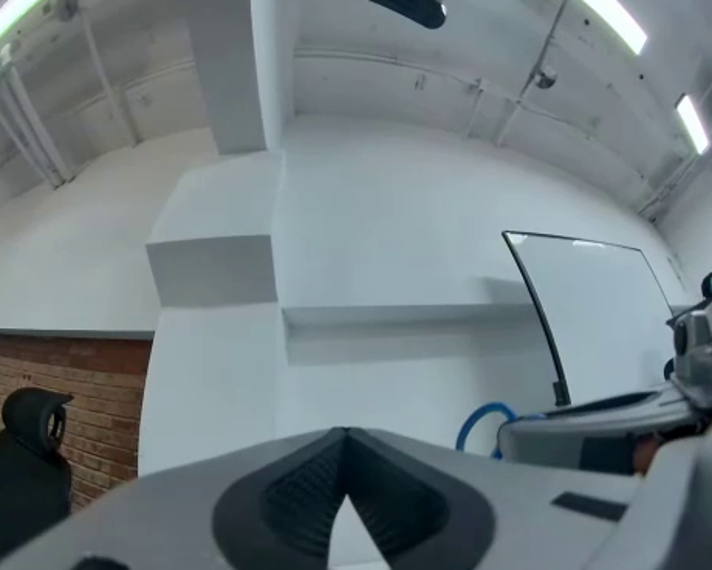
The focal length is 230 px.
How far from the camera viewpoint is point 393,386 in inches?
29.75

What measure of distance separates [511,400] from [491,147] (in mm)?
1980

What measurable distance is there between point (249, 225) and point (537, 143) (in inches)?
102.68

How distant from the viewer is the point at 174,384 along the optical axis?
50.6 centimetres

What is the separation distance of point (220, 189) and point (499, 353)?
1243mm

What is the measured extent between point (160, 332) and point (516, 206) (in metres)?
1.826

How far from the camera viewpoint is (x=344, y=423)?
66.9 centimetres

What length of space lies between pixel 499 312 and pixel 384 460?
38.99 inches

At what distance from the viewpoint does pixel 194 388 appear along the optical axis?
51.1 centimetres

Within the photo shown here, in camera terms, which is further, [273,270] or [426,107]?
[426,107]

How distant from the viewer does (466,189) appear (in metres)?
1.241

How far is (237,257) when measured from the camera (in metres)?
0.623

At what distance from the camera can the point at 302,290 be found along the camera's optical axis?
0.743 m

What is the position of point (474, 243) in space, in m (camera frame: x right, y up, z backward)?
(0.525, 0.191, -0.983)

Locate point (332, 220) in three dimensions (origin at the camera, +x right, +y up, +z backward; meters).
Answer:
(-0.096, 0.261, -0.936)

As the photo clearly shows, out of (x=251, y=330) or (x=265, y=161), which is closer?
(x=251, y=330)

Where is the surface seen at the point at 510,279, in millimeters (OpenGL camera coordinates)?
(653, 35, -897)

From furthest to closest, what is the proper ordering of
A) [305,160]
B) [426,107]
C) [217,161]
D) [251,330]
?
[426,107] > [305,160] > [217,161] > [251,330]

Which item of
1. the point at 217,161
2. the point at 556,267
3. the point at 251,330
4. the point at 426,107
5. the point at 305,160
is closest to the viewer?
the point at 251,330

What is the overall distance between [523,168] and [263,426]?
243.3 centimetres

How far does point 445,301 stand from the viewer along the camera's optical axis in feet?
2.580

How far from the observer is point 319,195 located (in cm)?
102.0

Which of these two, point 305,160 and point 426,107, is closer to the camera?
point 305,160
